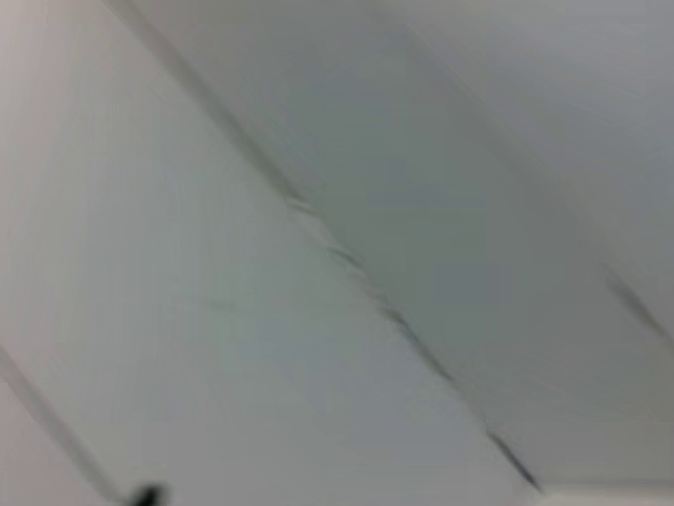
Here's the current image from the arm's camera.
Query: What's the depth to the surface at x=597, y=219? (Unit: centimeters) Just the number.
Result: 60.7
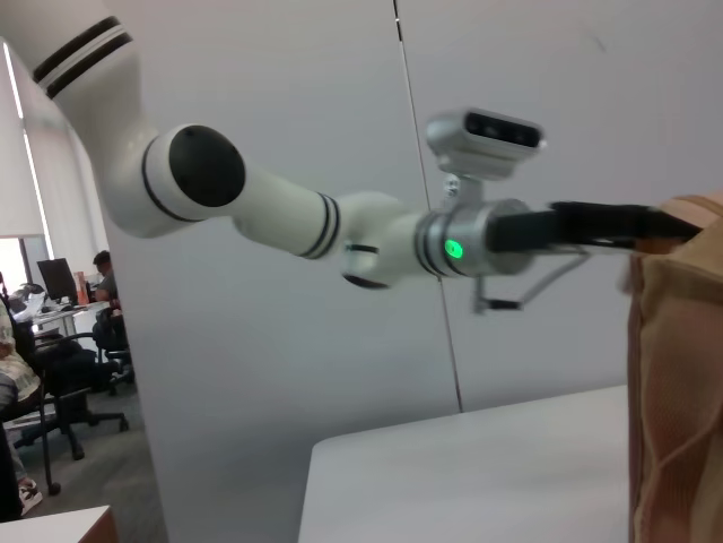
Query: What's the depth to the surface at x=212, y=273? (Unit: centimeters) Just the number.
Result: 86.0
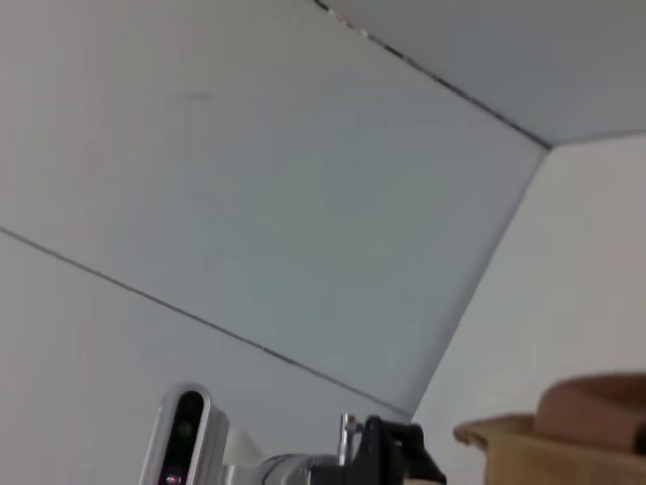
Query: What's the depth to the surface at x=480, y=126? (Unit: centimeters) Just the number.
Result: 79.0
